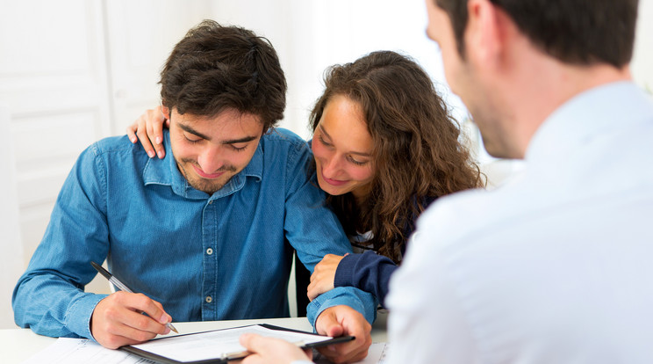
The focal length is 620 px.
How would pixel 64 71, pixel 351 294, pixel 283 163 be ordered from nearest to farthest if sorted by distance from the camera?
pixel 351 294
pixel 283 163
pixel 64 71

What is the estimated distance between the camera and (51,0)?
3295 mm

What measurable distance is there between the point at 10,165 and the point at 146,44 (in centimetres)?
228

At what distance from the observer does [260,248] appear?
62.6 inches

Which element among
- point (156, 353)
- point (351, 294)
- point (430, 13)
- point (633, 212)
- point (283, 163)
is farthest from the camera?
point (283, 163)

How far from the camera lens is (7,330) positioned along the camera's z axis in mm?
1324

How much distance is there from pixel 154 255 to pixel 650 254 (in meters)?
1.18

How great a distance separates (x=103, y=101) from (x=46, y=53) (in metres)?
0.43

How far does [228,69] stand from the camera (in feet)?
4.49

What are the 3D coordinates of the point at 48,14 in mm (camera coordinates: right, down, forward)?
(-1485, -894, 3289)

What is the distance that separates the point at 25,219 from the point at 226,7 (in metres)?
1.97

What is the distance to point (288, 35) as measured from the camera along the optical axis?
410cm

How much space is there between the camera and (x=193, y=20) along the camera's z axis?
4273 mm

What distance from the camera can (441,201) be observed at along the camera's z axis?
675 millimetres

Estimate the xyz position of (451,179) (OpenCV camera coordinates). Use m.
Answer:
(0.34, -0.01, 1.67)

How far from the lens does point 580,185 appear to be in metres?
0.61

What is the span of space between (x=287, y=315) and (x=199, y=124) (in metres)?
0.66

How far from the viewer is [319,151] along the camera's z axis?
157cm

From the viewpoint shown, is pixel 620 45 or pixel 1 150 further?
pixel 1 150

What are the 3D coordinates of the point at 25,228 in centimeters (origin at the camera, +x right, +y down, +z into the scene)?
(-156, 24, 320)

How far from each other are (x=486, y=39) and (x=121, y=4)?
344 centimetres

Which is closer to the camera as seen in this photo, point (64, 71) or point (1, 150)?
point (1, 150)
